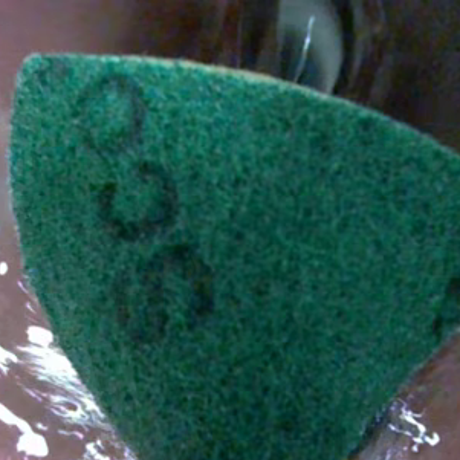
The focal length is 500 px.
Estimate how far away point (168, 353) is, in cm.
6.1
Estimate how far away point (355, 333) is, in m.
0.059
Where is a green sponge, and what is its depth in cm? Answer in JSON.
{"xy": [269, 243], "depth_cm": 5.6}
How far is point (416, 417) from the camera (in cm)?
9.5
